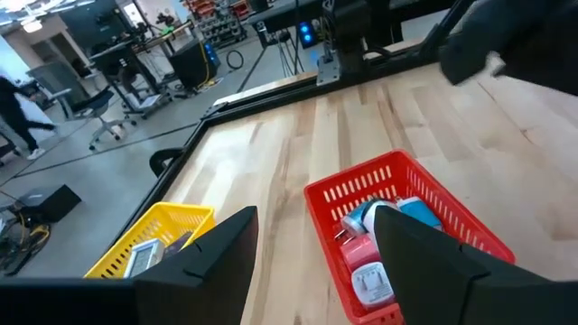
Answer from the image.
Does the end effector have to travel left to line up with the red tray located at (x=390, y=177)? no
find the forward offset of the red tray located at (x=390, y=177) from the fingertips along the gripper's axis 19.6 centimeters.
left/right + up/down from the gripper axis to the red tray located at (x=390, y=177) Right by 9.6 centimeters and down by 6.5 centimeters.
